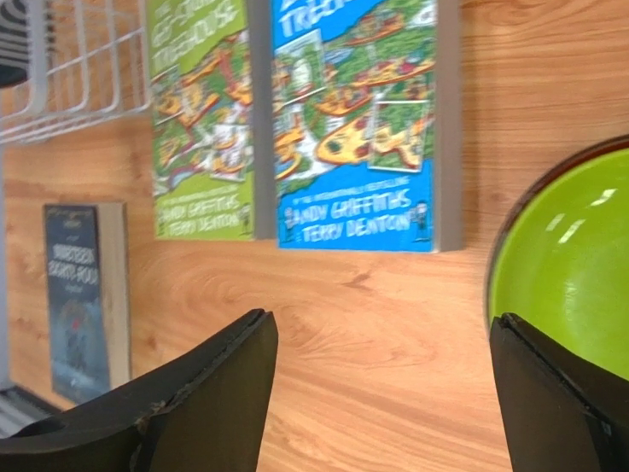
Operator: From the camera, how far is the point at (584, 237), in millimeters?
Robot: It's roughly 246 millimeters from the lens.
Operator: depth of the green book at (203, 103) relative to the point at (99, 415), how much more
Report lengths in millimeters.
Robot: Approximately 341 millimeters.
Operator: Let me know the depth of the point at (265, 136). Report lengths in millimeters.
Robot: Roughly 386 millimeters from the viewpoint.
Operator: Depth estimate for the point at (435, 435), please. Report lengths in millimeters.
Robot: Maybe 323 millimeters.
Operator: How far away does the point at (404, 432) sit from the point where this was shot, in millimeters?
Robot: Around 339 millimeters.
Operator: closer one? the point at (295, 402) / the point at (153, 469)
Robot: The point at (153, 469) is the nearer one.
